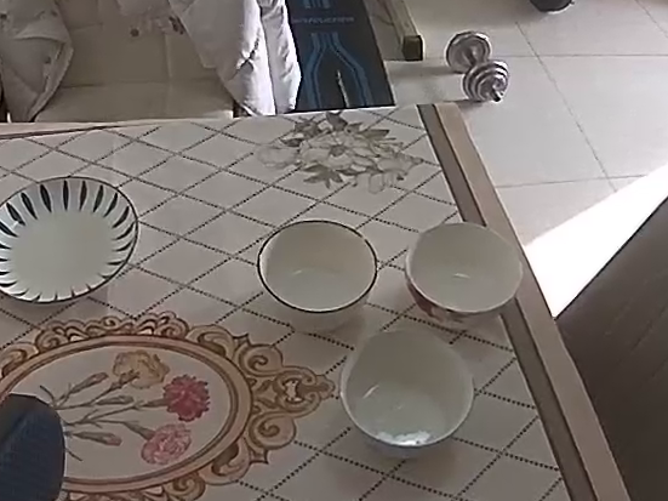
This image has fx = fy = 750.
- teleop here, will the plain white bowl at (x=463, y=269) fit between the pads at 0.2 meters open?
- Yes.
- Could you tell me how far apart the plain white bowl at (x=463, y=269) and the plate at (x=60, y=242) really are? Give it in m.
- 0.424 meters.
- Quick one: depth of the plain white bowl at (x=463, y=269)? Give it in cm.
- 76.3 centimeters.
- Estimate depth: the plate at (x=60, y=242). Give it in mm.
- 746 millimeters.
